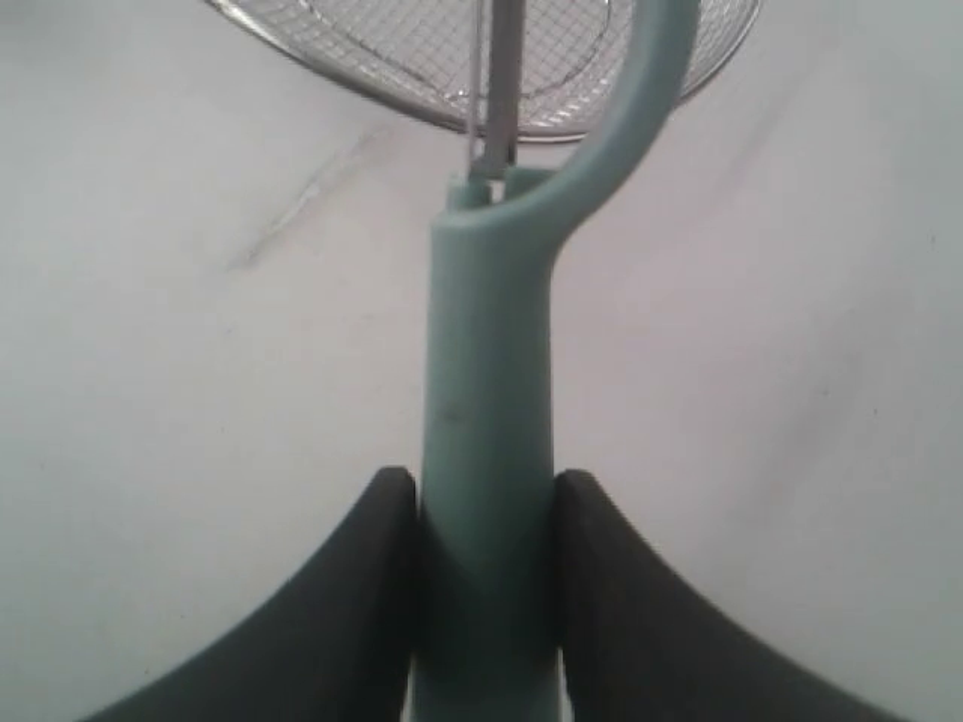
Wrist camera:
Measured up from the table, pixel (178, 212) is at 0.0 cm.
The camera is 30.2 cm above the table.
